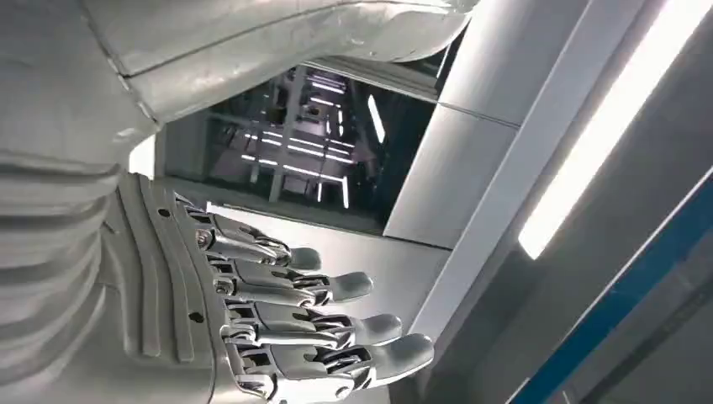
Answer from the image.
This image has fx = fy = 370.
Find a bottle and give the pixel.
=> I can't answer that: there isn't a bottle in the photo.
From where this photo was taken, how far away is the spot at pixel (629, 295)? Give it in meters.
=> roughly 1.38 meters
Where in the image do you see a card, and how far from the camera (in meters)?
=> This image doesn't seem to have a card in it.
